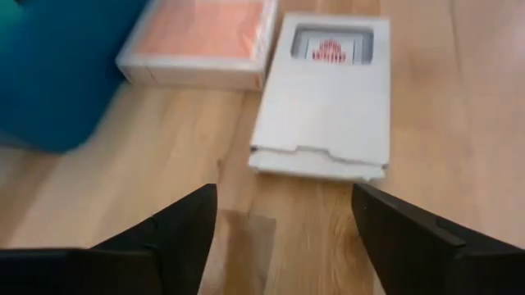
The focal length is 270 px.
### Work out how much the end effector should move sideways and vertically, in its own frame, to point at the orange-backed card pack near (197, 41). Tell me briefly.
The gripper should go 5.1 centimetres left and 6.2 centimetres up.

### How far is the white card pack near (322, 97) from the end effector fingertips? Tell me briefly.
It measures 5.3 centimetres.

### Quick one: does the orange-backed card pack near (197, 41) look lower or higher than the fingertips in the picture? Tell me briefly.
The orange-backed card pack near (197, 41) is higher in the picture.

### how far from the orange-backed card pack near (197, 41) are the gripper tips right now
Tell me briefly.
I estimate 11.1 centimetres.

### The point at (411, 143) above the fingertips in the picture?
Yes.

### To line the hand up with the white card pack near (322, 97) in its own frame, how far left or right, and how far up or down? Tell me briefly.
It's 1.9 centimetres right and 3.5 centimetres up.

